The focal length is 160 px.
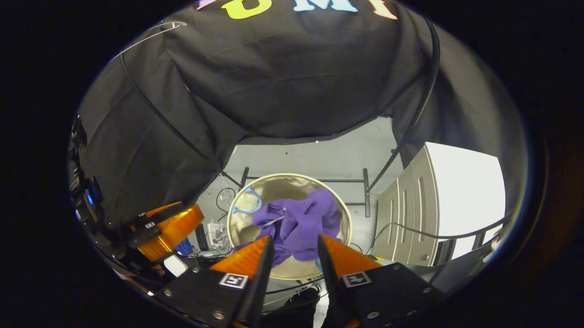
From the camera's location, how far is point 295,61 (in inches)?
27.17

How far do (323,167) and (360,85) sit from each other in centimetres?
72.3

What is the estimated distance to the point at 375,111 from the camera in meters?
1.06

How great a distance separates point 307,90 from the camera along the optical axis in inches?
34.36

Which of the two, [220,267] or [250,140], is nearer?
[220,267]

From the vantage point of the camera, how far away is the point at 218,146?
4.164 ft

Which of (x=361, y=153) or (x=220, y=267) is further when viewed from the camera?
(x=361, y=153)

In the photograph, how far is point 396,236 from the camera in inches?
15.74

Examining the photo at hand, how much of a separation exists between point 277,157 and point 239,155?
400 millimetres

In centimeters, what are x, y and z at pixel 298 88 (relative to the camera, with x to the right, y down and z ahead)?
(4.0, -54.3, 85.6)

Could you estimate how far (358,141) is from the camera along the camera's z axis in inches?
44.55

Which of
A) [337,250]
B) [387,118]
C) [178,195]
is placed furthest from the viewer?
[387,118]

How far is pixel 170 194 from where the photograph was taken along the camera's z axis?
82.4 centimetres

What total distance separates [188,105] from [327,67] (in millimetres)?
986

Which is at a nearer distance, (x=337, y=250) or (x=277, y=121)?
(x=337, y=250)

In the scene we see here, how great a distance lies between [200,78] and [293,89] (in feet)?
2.11

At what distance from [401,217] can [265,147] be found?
1.18m

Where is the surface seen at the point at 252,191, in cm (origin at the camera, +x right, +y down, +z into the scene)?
(-14.3, 11.2, 53.8)

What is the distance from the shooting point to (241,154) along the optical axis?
4.520 feet

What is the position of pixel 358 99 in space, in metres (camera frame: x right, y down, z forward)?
(0.466, -0.526, 0.923)

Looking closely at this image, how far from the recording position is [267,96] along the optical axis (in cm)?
90.7

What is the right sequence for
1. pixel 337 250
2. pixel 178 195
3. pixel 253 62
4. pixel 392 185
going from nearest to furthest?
pixel 337 250, pixel 392 185, pixel 253 62, pixel 178 195

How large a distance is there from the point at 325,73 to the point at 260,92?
0.43 metres
